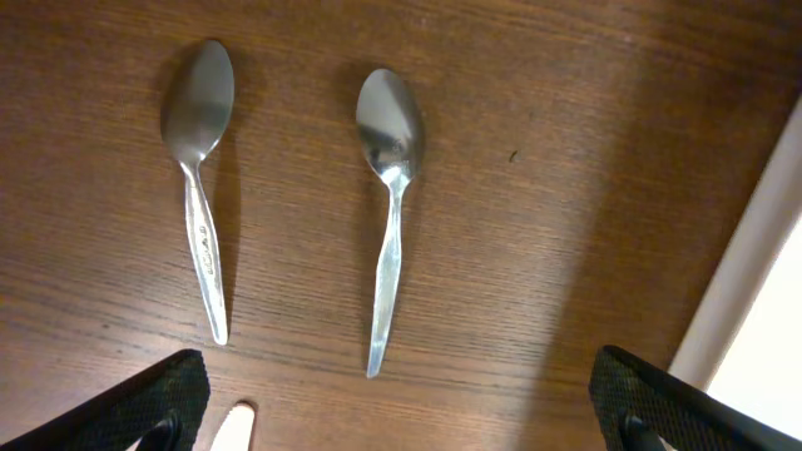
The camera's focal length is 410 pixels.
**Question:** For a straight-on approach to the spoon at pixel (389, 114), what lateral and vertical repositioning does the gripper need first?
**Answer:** 0.4 cm to the left, then 4.4 cm up

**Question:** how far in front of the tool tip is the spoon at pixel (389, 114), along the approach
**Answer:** 7.9 cm

